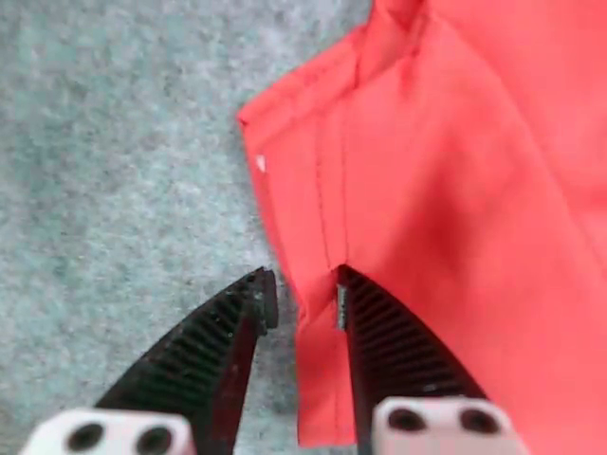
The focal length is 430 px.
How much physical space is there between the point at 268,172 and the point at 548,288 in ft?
0.268

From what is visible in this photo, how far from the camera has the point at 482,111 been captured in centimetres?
10.1

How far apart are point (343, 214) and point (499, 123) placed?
0.043 metres

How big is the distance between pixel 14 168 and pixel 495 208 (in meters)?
0.125

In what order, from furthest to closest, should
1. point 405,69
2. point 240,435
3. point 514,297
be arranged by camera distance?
1. point 240,435
2. point 514,297
3. point 405,69

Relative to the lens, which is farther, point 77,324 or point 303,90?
point 77,324

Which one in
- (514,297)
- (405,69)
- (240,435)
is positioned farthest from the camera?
(240,435)

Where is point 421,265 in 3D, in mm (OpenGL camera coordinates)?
(34, -12, -120)

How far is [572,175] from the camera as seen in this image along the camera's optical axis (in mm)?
106

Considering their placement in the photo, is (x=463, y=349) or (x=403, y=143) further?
(x=463, y=349)

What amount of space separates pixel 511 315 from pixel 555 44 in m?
0.070

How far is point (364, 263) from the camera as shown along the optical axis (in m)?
0.121

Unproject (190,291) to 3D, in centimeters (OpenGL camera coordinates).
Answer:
(-3.2, -2.1, -12.9)

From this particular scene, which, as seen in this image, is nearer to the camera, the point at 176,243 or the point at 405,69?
the point at 405,69

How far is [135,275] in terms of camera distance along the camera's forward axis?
127 mm

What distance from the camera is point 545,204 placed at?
10.9 centimetres

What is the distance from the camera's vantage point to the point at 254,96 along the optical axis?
0.103 m

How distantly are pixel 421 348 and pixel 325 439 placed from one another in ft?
0.230

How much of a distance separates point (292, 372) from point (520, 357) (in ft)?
0.227

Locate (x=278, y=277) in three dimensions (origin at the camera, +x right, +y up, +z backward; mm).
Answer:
(-6, -16, -122)

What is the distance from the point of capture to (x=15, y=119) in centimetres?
10.7

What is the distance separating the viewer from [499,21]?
9.3 cm

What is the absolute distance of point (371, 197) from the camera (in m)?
0.113
